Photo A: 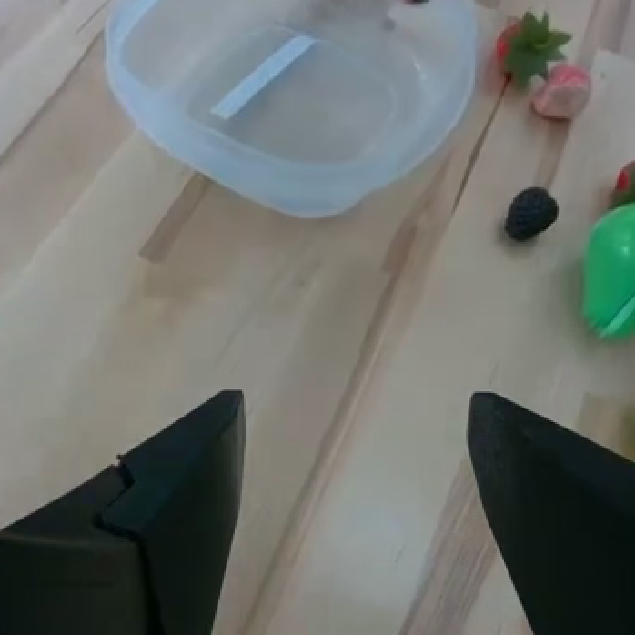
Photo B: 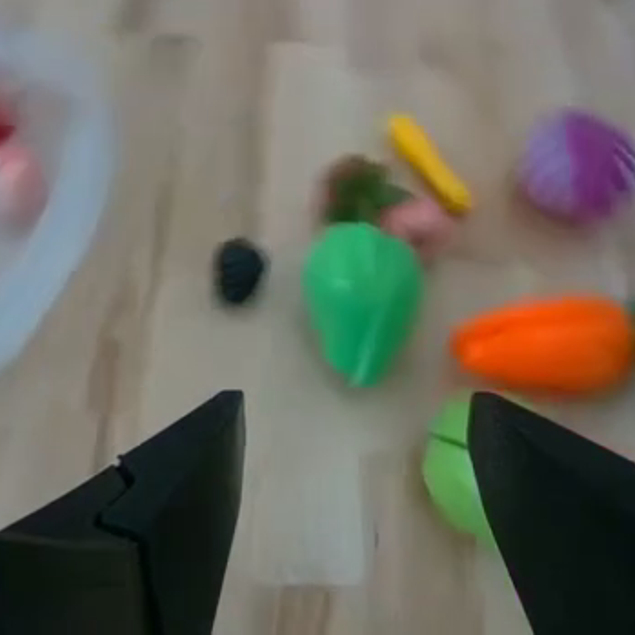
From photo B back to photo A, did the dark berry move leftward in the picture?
no
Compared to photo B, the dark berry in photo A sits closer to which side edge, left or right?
right
